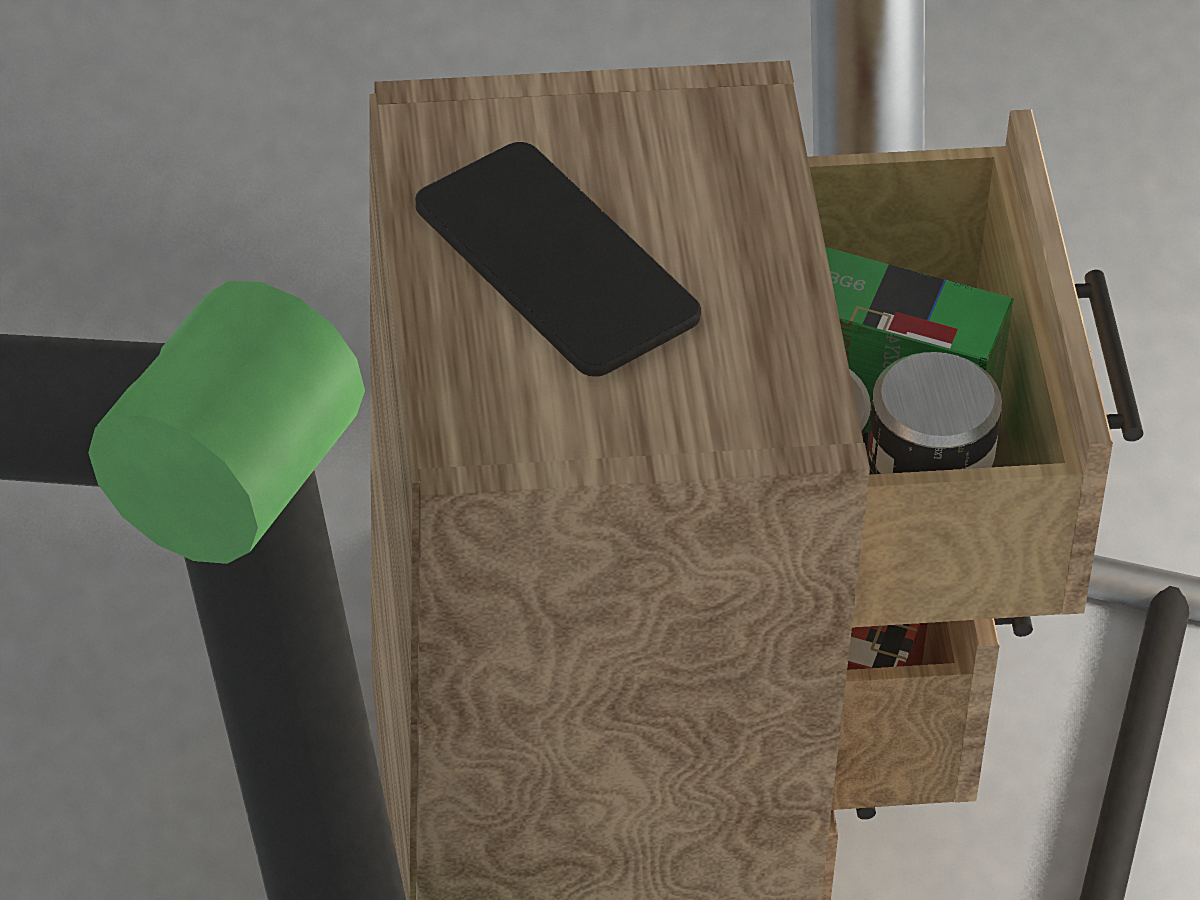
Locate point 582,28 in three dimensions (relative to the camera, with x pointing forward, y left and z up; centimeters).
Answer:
(327.0, 1.2, 28.9)

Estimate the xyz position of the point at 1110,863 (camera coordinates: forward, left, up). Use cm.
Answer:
(277.3, -29.7, -24.0)

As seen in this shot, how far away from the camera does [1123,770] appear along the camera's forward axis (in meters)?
2.82

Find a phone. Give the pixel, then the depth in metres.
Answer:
[558,258], 2.435 metres

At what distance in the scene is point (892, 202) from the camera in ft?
8.49

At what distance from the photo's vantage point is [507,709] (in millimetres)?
2466

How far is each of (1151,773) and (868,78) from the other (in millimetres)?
464

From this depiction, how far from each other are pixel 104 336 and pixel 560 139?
63.7 centimetres

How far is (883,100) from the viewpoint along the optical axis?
268.8 centimetres

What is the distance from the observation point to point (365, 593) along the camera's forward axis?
292.5cm

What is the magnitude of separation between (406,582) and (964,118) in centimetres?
90.3

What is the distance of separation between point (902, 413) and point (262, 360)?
377 mm

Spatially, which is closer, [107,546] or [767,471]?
[767,471]

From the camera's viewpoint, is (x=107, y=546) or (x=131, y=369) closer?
(x=131, y=369)

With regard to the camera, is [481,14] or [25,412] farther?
[481,14]

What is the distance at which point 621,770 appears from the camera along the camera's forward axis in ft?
8.25

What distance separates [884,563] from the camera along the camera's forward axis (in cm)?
245.5

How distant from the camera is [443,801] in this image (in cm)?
251.8
